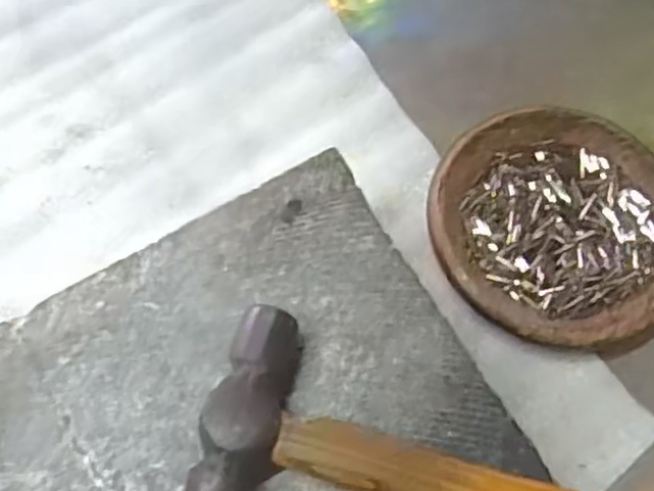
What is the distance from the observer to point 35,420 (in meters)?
0.225

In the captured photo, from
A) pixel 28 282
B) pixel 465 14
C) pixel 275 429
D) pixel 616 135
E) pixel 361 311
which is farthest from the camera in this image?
pixel 465 14

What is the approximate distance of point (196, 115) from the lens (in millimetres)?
345

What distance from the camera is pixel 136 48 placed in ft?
1.173

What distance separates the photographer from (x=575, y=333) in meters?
0.291

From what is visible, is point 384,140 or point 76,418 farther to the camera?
point 384,140

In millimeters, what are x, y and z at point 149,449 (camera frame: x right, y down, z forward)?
(-55, 64, 224)

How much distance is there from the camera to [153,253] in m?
0.250

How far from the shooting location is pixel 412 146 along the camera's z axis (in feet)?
1.115

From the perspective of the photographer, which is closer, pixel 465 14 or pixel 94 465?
pixel 94 465

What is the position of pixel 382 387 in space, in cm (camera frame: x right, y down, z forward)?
(1.8, 4.6, 23.6)

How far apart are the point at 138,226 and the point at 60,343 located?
0.299 feet

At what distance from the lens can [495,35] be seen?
38.1 cm

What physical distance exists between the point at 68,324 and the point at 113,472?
0.051 meters

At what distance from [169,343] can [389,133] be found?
0.520 ft

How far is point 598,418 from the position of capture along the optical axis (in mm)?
295

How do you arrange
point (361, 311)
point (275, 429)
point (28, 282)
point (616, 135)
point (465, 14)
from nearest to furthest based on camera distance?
point (275, 429), point (361, 311), point (28, 282), point (616, 135), point (465, 14)

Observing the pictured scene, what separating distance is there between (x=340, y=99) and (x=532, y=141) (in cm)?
9.3

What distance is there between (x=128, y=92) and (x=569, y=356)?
0.236 metres

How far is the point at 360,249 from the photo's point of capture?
10.08 inches

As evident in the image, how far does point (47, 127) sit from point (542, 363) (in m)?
0.246

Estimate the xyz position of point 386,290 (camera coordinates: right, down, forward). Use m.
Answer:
(0.021, 0.016, 0.251)

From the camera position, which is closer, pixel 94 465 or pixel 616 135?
pixel 94 465
